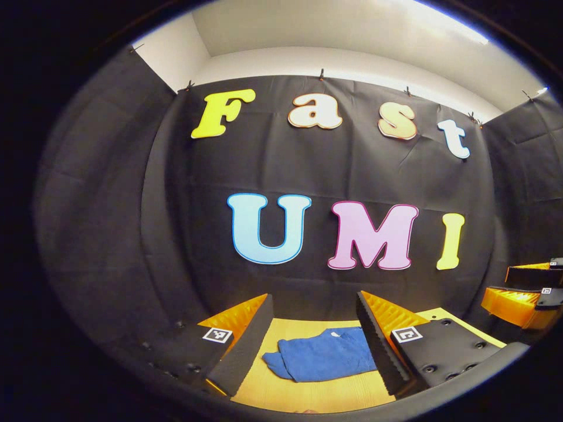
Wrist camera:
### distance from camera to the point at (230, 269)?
about 78.0 centimetres

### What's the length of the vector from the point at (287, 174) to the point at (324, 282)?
about 52.8 centimetres

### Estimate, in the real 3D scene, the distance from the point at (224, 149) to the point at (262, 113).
about 26.6 centimetres

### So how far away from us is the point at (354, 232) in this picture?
about 69.4 centimetres

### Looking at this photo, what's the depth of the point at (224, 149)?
about 81.5 centimetres

